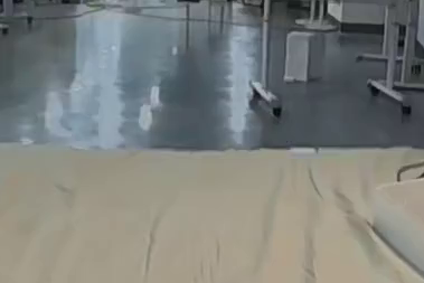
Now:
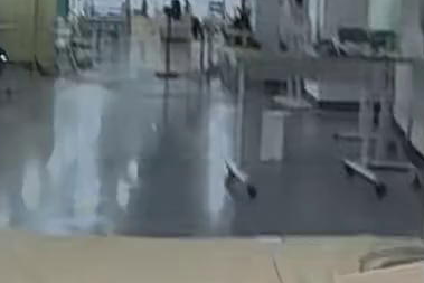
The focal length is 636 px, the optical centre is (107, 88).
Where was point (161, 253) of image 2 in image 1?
[193, 164]
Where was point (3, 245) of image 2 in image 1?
[32, 160]
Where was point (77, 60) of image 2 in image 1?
out of view
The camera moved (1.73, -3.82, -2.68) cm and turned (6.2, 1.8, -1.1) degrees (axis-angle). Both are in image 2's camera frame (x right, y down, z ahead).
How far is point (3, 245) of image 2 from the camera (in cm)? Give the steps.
In image 1: (32, 160)
Lens distortion: too large to triangulate
Depth by eye ≈ 116.0 cm
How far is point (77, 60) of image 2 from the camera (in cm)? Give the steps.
In image 1: out of view, so can't triangulate
Depth by eye ≈ 679.0 cm
